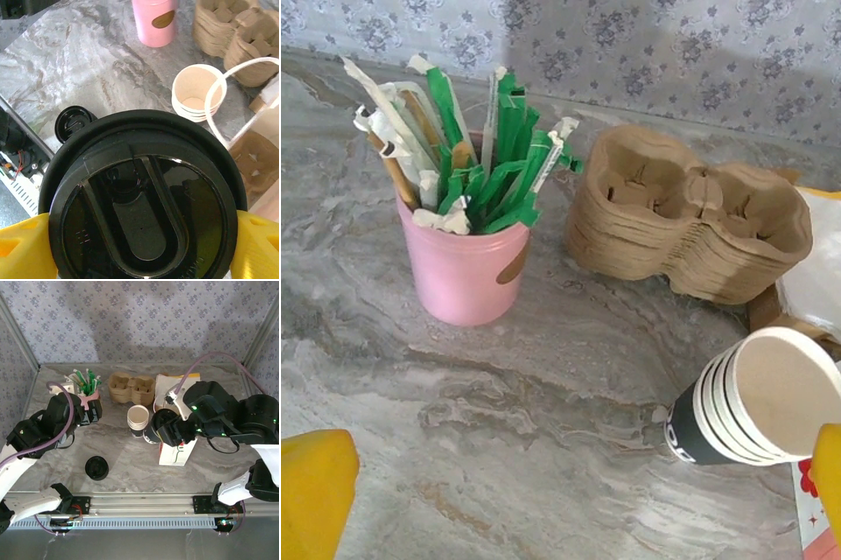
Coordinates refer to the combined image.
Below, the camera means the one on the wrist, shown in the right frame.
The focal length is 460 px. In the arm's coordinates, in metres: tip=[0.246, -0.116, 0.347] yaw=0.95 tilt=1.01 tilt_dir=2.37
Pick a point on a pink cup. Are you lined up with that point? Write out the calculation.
Pink cup: at (463, 263)
Where the gripper would land if it went straight down: (492, 529)
Error right in the picture ≈ -0.045 m
Error up in the picture ≈ 0.172 m
Picture right, in the arm's axes = (cos(yaw), sin(yaw)) = (cos(0.95), sin(0.95)) = (0.582, 0.813)
Picture up, in the arm's axes = (-sin(yaw), cos(yaw)) = (-0.813, 0.582)
Move = error right × picture right + error up × picture up = -0.045 × (0.582, 0.813) + 0.172 × (-0.813, 0.582) = (-0.166, 0.064) m
New position = tip + move = (0.246, -0.116) + (-0.166, 0.064) = (0.080, -0.052) m
Length of the move = √((-0.166)² + 0.064²) = 0.178 m
Lined up (within 0.02 m)? 0.178 ≥ 0.02, so no
